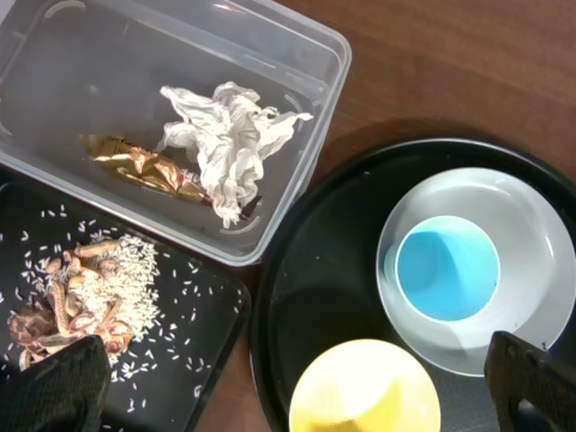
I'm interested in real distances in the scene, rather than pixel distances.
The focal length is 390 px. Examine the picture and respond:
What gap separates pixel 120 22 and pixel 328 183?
10.25 inches

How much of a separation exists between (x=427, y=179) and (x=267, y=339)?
0.677 ft

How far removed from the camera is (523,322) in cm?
35.4

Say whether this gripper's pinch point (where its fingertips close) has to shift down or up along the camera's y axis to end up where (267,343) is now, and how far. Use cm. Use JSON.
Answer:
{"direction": "down", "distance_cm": 8.1}

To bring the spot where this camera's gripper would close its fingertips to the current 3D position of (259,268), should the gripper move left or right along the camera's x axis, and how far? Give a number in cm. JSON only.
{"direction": "left", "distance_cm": 2.8}

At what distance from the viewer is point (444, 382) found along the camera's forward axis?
35.3cm

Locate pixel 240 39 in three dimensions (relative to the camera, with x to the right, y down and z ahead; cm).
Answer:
(-4.4, -16.4, 36.2)

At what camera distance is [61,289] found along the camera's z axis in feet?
1.12

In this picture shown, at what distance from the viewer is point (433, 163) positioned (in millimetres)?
377

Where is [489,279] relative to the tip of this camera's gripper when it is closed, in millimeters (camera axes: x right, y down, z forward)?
(146, 12, 186)

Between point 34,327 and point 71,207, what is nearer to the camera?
point 34,327

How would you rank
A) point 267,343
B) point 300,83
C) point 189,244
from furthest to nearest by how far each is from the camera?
point 300,83 → point 267,343 → point 189,244

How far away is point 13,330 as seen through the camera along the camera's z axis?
32.9 centimetres

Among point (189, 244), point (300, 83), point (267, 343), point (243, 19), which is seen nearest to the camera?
point (189, 244)

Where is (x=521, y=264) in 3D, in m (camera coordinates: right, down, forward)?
(0.224, 0.047, 0.364)

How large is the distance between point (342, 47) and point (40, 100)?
292mm

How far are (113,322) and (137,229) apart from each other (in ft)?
0.28

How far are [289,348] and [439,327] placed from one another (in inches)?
5.50

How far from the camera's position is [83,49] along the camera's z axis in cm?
38.5

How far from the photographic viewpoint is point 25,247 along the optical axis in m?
0.36

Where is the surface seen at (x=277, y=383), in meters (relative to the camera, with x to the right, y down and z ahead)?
(-0.009, 0.150, 0.349)

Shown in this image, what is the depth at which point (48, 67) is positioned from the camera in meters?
0.38

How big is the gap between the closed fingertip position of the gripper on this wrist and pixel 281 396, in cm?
28.3

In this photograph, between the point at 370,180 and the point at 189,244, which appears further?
the point at 370,180

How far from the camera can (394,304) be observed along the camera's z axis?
35.0 cm

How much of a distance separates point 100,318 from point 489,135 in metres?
0.41

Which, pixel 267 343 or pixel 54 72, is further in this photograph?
pixel 54 72
